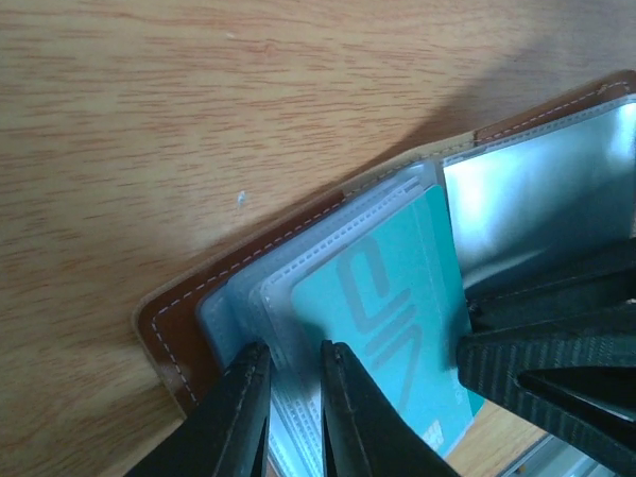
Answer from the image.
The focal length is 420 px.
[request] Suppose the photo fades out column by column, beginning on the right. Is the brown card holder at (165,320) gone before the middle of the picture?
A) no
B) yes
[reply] A) no
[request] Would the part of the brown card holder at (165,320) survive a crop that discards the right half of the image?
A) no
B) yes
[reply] B) yes
